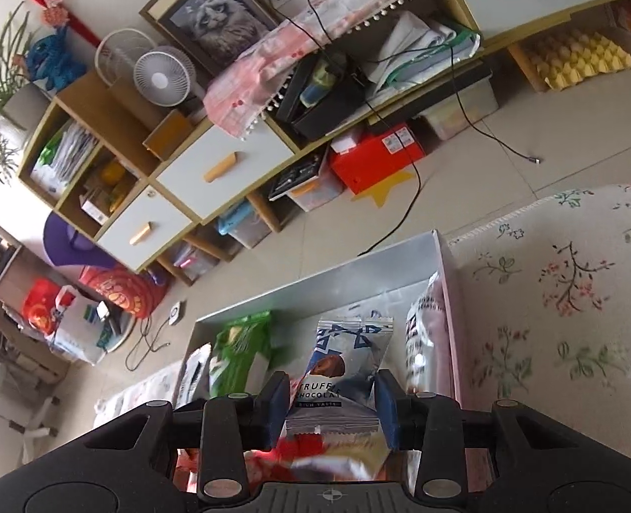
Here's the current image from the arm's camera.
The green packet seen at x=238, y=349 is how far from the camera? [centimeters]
28.9
